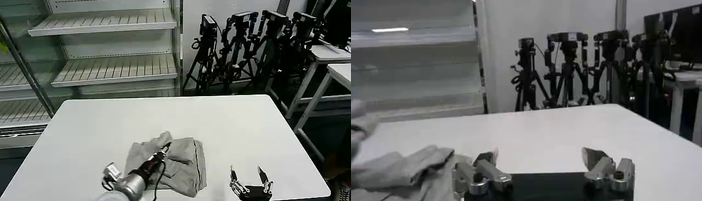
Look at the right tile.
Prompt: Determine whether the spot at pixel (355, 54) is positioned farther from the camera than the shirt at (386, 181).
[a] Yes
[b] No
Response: [a]

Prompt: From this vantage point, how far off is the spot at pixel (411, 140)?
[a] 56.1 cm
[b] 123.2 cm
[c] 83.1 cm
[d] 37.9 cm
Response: [a]

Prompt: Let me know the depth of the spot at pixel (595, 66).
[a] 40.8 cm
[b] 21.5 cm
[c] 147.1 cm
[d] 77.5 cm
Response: [c]

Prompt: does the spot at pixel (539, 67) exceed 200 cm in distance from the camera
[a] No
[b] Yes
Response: [a]

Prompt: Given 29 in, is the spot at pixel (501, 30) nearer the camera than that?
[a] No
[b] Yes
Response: [a]

